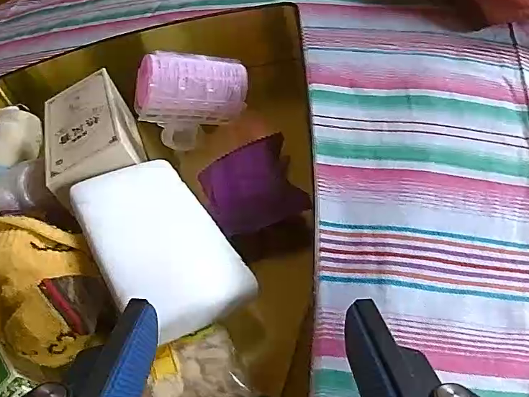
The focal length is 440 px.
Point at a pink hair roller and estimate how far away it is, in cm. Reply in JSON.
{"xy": [181, 91], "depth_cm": 25.1}
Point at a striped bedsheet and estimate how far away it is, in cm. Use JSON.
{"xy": [521, 225], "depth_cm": 20.3}
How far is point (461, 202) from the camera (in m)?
0.220
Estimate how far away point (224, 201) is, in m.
0.220
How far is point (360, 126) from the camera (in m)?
0.270
